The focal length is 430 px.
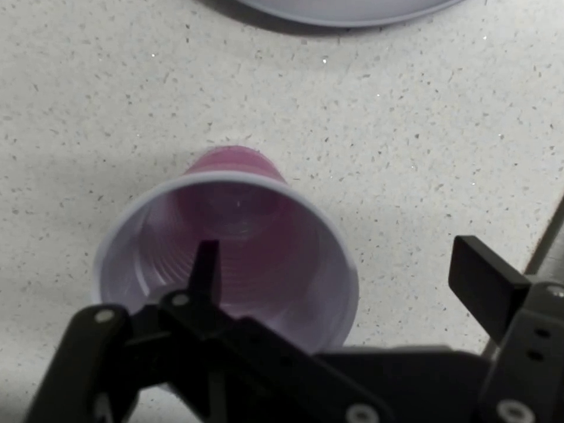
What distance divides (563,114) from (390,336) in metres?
0.173

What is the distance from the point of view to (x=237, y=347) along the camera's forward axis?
8.8 cm

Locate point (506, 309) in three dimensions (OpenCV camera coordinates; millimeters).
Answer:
(65, 28, 130)

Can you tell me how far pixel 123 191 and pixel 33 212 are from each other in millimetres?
57

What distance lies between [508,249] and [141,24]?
26.0 cm

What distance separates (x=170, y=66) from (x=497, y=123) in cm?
18.9

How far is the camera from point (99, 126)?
237 millimetres

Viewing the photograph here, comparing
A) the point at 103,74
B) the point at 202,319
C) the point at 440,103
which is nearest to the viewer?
the point at 202,319

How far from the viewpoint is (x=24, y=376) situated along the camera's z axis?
11.53 inches

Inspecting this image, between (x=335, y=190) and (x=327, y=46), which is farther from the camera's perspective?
(x=335, y=190)

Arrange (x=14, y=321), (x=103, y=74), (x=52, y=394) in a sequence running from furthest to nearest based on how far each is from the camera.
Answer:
(x=14, y=321), (x=103, y=74), (x=52, y=394)

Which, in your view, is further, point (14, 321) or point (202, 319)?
point (14, 321)

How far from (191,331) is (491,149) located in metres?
0.228

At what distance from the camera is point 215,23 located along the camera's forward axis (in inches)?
8.80

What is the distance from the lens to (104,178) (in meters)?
0.248

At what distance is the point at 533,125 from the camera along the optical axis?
0.258 metres

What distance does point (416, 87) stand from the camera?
0.803 ft

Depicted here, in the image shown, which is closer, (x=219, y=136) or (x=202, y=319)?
(x=202, y=319)

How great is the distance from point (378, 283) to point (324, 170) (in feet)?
0.286

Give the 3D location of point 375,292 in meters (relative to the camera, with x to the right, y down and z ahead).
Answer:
(0.062, 0.054, 0.290)

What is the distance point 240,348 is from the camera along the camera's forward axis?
0.088 meters

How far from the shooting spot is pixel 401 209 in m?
0.271

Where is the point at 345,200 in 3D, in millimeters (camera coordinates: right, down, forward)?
(39, -7, 265)
